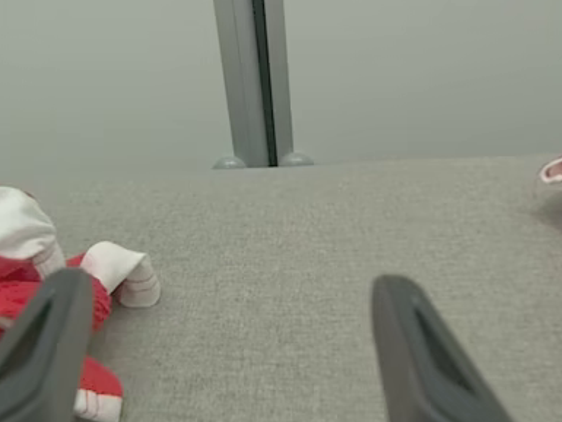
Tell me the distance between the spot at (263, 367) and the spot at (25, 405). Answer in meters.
The distance is about 0.198 meters.
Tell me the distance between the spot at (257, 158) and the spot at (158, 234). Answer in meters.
The distance is about 0.394 meters.
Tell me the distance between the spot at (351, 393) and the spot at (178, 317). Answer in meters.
The distance is about 0.085 meters.
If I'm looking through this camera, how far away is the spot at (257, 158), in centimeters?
Approximately 76.2 centimeters.
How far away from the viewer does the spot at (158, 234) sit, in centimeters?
Maybe 37.6 centimeters.
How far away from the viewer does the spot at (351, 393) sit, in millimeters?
Approximately 256 millimeters.
